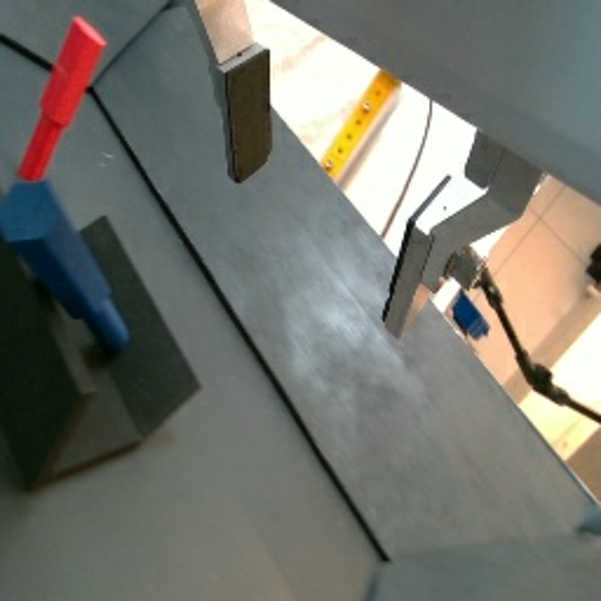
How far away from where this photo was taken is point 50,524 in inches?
6.11

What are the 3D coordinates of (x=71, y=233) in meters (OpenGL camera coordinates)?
(-0.090, 0.021, -0.148)

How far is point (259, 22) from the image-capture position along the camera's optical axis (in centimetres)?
59.9

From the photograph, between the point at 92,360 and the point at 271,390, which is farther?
the point at 271,390

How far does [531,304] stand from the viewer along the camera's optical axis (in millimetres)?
4455

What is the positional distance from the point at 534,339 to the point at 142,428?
517.9 cm

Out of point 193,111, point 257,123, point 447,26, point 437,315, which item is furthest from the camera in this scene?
point 193,111

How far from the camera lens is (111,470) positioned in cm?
19.1

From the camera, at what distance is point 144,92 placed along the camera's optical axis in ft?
1.635

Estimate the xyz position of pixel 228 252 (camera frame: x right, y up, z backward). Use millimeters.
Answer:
(-73, 43, -418)

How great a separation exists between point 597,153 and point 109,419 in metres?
0.215

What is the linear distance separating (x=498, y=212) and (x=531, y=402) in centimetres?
471.9

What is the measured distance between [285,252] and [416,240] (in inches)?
13.02

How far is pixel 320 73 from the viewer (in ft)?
1.880

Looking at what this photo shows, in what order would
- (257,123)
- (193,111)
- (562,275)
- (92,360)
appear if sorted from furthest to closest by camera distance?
1. (562,275)
2. (193,111)
3. (92,360)
4. (257,123)

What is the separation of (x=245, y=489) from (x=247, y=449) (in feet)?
0.101

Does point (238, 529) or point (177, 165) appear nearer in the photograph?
point (238, 529)

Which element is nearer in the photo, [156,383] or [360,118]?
[156,383]

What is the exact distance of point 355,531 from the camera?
320 millimetres

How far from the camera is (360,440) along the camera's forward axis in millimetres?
357

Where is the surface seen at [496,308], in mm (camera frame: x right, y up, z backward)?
(381, -8, -685)

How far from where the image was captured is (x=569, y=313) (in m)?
4.279

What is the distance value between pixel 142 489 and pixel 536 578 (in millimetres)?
308
